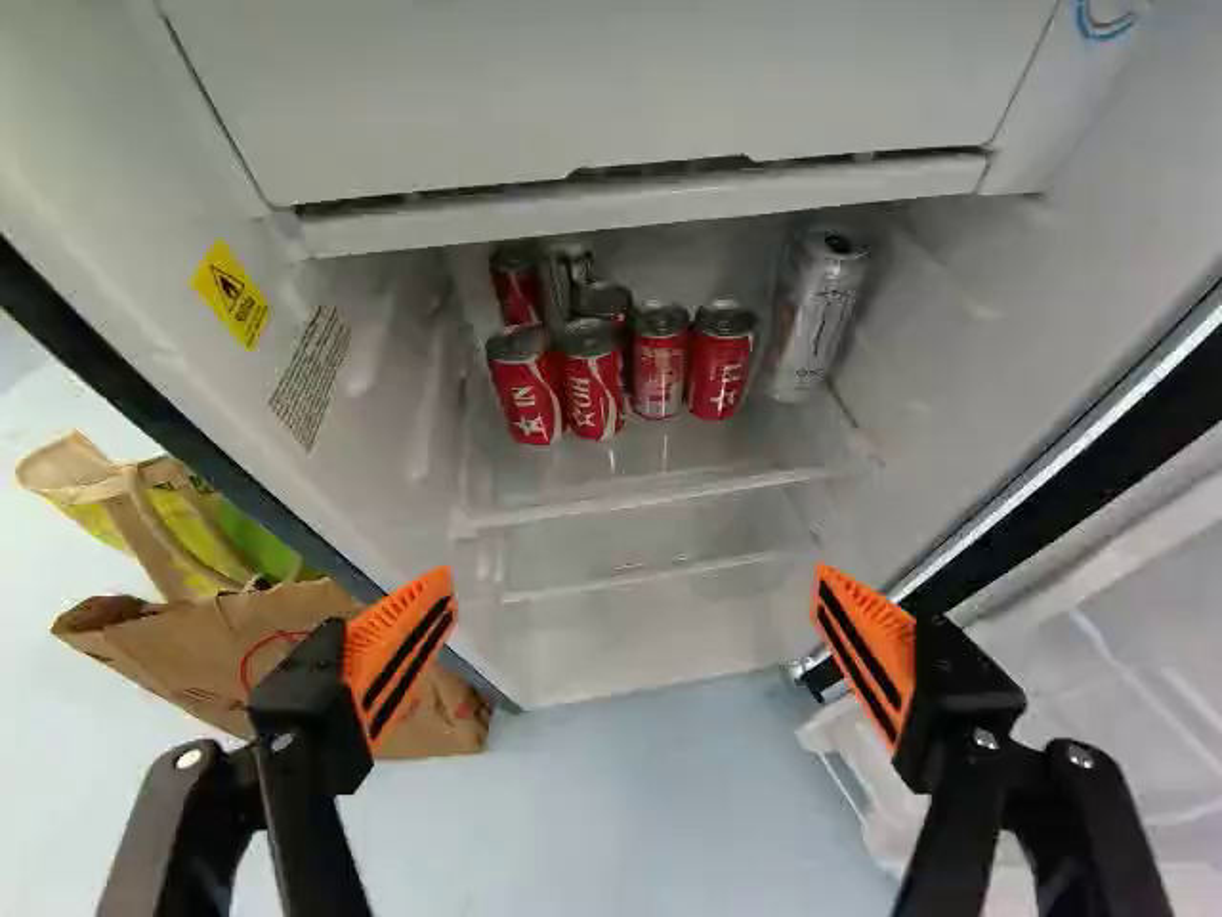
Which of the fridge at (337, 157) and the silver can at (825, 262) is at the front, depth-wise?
the fridge

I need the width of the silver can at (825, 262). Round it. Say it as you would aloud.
seven centimetres

